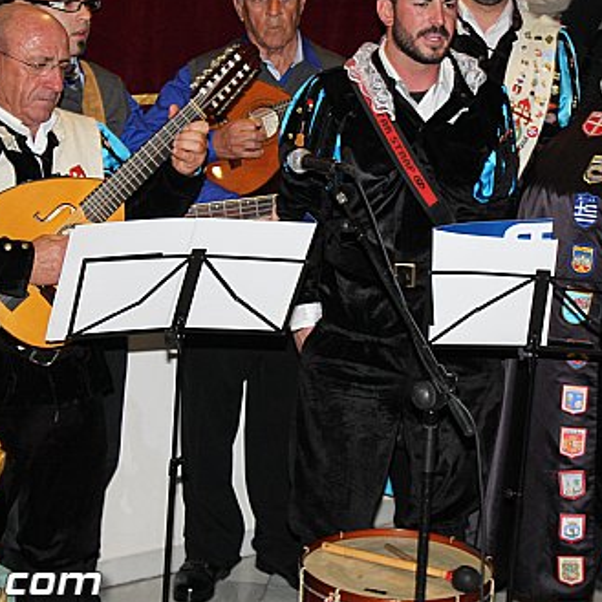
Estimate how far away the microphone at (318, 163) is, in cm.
432.0
